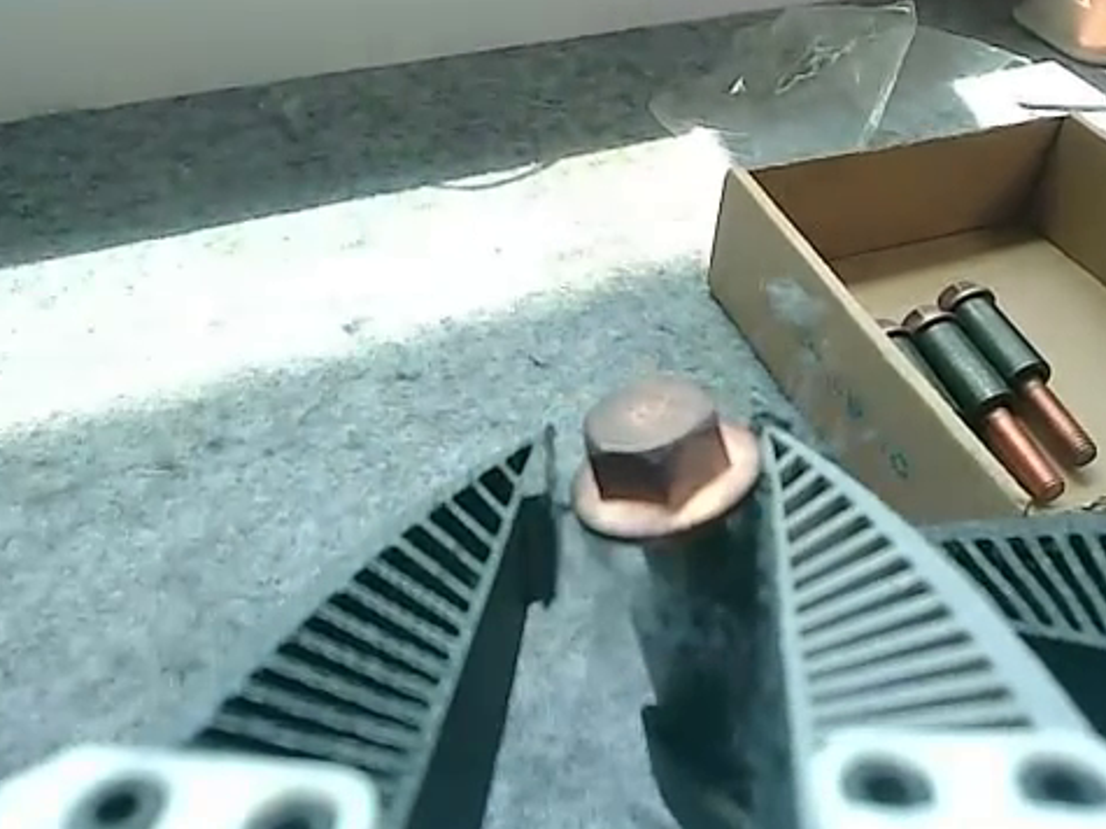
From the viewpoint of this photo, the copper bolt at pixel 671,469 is 10.6 cm away.
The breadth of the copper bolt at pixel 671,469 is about 1.8 cm.
